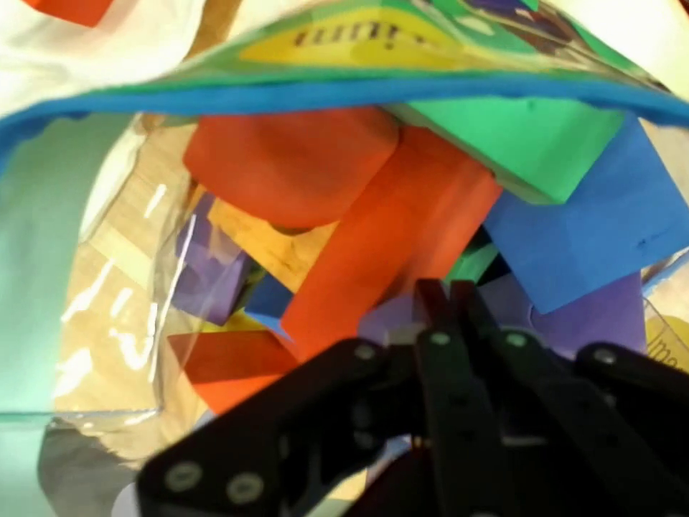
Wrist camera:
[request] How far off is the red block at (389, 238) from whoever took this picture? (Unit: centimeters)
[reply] Close to 18.8 centimeters.
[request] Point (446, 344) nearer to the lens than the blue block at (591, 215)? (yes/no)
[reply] yes
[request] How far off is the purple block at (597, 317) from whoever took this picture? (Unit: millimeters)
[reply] Around 208 millimeters.
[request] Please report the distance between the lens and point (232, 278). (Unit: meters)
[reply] Maybe 0.297 meters.
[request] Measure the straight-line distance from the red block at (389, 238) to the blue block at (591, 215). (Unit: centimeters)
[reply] ~8.3 centimeters
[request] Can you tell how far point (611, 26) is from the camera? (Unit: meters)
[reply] Somewhere near 0.332 meters.
